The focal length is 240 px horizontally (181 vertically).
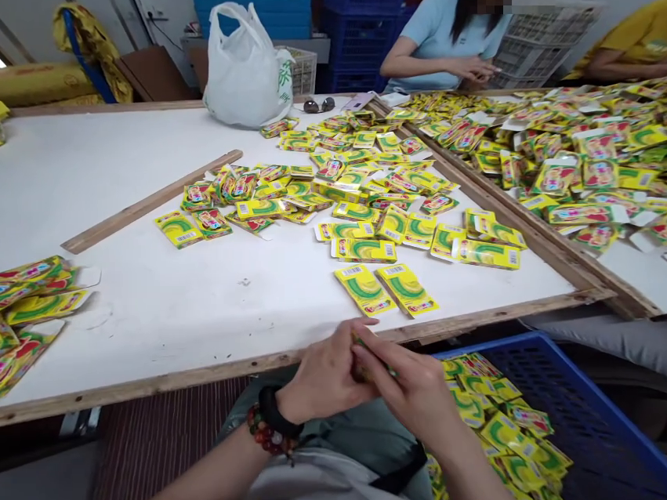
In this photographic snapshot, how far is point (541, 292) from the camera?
48.1cm

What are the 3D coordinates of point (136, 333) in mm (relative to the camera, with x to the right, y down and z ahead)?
(-297, 168, 334)

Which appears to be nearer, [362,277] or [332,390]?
[332,390]

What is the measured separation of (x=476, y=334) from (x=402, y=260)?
2.253 ft

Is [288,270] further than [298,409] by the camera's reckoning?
Yes

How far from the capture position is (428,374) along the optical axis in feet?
0.694

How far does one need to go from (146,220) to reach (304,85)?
2010mm

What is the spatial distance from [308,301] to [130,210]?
448mm

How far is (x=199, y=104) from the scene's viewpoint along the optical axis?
0.870 m

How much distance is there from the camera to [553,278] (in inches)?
20.32

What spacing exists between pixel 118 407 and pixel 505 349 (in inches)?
49.54

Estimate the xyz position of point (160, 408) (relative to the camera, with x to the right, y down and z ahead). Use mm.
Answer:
(-574, 698, 738)

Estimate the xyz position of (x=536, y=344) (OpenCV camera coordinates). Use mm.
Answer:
(530, 331, 715)

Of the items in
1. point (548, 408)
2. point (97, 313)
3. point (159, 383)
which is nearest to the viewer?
point (159, 383)

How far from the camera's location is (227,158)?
2.103 ft

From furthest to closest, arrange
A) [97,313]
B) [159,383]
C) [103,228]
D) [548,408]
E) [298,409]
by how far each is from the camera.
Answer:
[548,408] > [103,228] > [97,313] > [159,383] > [298,409]

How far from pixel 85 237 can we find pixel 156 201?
0.536 feet

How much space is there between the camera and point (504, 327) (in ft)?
3.028

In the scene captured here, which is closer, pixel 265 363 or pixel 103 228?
pixel 265 363

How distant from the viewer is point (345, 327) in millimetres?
269

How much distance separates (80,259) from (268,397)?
1.518ft

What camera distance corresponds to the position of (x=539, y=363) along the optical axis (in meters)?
0.718

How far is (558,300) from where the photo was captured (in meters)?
0.449
